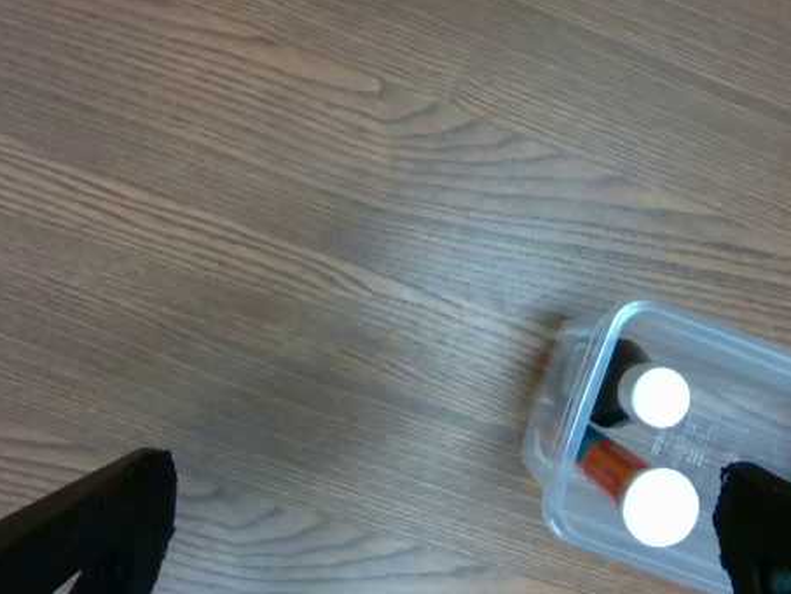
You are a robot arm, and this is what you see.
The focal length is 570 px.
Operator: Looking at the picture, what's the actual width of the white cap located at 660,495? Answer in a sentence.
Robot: It's about 34mm across.
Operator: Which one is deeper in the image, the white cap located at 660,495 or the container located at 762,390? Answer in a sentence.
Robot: That's the container.
